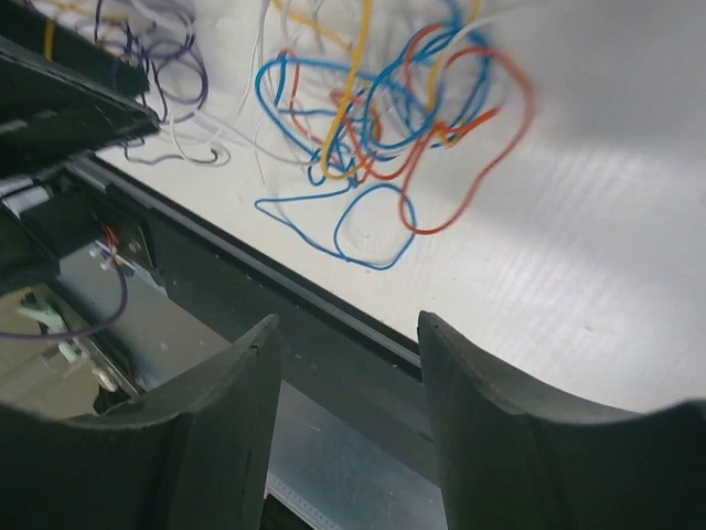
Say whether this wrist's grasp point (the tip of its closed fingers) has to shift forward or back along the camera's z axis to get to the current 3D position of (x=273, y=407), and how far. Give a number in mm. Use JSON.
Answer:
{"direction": "back", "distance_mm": 21}

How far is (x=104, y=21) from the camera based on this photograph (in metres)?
0.301

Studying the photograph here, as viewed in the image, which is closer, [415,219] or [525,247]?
[525,247]

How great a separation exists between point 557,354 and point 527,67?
0.528 feet

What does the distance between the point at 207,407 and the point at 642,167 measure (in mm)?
188

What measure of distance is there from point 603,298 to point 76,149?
10.83 inches

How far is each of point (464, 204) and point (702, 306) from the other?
11.7 cm

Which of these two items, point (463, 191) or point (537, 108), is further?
point (463, 191)

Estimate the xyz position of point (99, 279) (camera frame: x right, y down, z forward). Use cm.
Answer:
(-37.4, 1.7, 63.8)

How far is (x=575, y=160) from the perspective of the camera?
18.7cm

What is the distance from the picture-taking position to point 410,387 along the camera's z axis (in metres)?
0.342

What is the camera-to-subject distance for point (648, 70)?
15.6 cm

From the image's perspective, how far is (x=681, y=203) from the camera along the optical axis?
0.174m

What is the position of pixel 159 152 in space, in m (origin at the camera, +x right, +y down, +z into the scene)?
(-0.159, -0.096, 0.355)

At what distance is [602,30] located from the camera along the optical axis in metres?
0.157

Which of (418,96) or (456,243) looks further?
(456,243)

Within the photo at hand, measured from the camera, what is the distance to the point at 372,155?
0.793ft

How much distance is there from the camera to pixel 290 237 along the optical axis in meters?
0.324

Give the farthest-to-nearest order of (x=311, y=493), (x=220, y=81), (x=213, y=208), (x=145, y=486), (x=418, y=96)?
(x=311, y=493)
(x=213, y=208)
(x=220, y=81)
(x=418, y=96)
(x=145, y=486)

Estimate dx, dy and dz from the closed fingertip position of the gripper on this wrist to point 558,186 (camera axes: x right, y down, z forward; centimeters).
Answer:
(9.7, -5.6, 4.7)

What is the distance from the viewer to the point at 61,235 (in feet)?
1.468

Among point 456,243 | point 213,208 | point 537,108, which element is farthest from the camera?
point 213,208

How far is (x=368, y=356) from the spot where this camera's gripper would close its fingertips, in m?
0.208

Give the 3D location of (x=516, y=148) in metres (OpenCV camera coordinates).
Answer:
(0.077, -0.056, 0.198)

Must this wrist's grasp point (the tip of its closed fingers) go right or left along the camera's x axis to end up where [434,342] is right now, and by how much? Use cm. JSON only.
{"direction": "right", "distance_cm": 2.5}

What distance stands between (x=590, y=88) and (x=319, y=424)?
409 mm

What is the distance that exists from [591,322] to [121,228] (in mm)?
447
